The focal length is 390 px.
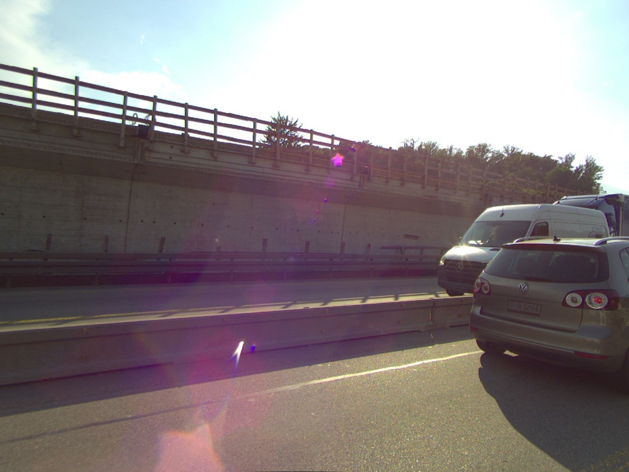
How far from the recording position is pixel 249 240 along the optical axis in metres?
16.9

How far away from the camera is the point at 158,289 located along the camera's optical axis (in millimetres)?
9887

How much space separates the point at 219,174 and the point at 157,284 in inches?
220

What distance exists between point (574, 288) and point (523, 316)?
0.50 m

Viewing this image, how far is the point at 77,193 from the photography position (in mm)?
13267

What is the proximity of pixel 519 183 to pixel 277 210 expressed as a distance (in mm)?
17988

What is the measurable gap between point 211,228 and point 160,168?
3136 millimetres

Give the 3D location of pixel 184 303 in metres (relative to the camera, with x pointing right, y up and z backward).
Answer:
(-2.70, -1.34, -7.92)

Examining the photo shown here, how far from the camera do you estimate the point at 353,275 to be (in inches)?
612

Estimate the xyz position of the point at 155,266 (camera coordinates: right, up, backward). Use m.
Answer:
(-4.69, -0.87, -11.26)

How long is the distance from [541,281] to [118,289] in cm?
933

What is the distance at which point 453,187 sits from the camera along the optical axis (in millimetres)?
22664

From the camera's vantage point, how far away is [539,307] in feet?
12.2

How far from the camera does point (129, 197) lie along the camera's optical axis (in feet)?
46.5

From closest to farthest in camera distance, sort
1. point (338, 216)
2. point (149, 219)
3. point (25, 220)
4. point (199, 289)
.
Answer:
point (199, 289)
point (25, 220)
point (149, 219)
point (338, 216)

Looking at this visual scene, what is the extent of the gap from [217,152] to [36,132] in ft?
19.0

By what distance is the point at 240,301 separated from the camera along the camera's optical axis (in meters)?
8.52

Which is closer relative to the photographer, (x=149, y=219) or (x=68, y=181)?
(x=68, y=181)

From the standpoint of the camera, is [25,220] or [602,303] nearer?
[602,303]

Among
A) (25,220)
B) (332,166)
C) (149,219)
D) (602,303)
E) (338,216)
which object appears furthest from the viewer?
(338,216)

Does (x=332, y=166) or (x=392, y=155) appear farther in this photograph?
(x=392, y=155)

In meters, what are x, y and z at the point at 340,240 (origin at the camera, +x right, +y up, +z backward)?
(1.29, -0.22, -19.75)

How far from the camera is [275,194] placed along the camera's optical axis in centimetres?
1752
